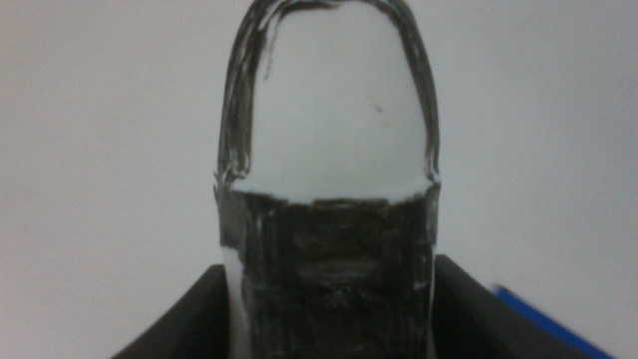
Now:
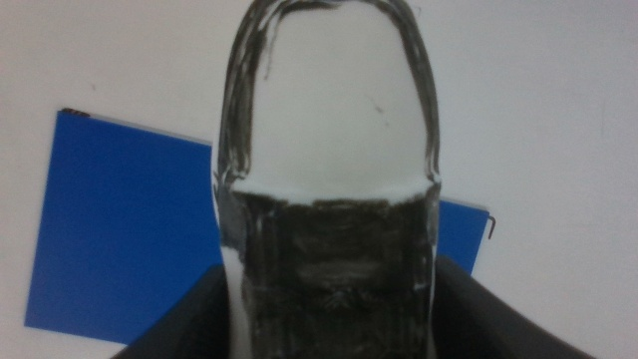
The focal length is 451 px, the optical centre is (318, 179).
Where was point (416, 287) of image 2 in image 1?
on the gripper
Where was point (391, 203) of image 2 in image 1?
moved
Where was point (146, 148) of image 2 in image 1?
[543, 327]
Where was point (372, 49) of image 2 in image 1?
moved
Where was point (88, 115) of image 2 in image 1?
[521, 296]
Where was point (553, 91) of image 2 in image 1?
out of view
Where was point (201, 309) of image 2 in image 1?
on the gripper
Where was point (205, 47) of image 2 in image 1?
[606, 277]
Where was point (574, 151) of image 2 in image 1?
out of view
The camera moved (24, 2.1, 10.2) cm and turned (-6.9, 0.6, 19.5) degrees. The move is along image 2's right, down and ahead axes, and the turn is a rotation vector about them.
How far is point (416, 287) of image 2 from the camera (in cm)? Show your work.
In image 1: it moves with the camera, so can't triangulate
Depth ≈ 9.8 cm
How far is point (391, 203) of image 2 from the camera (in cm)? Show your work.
In image 1: it moved, so can't triangulate
Depth ≈ 8.7 cm
